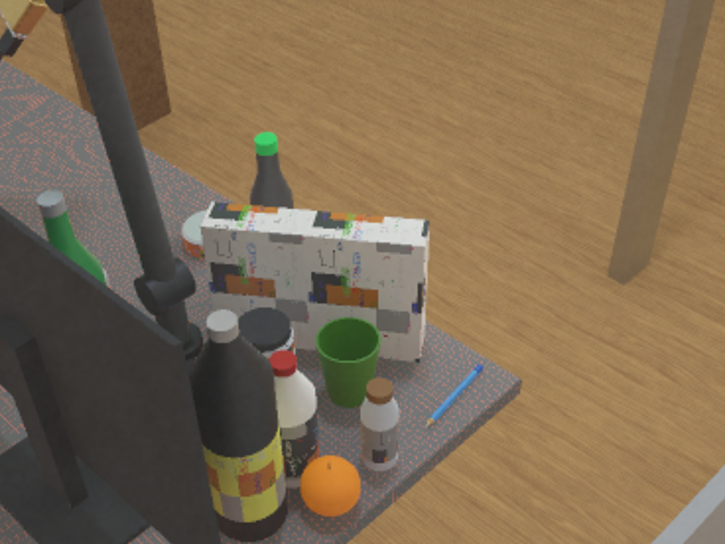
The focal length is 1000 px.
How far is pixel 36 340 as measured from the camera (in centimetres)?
99.3

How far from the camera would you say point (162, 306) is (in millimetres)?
1247

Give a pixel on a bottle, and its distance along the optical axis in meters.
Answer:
(239, 432), 1.000 meters

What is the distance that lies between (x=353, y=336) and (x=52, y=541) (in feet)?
1.465

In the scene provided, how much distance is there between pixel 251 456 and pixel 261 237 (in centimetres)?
31.6

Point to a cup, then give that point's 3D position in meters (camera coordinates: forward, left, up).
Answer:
(347, 345), at (1.291, 0.019, -0.095)

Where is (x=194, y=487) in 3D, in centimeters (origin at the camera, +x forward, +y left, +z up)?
(88.2, 15.1, -19.4)

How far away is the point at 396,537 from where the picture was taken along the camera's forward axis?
81.84 inches

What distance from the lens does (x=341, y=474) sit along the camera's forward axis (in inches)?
44.22

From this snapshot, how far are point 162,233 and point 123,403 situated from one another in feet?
1.183

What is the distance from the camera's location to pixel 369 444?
1.176m

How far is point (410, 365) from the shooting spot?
133.6cm

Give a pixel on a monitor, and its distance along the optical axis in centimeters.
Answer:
(54,369), 100.2 centimeters

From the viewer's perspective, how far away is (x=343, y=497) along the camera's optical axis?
1.117 m

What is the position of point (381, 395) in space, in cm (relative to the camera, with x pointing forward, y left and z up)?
(113.0, -2.1, -13.9)

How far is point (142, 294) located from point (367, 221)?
0.299 meters

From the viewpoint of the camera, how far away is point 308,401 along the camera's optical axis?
110.9 centimetres

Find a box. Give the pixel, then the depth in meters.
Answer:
(322, 271), 1.261 meters
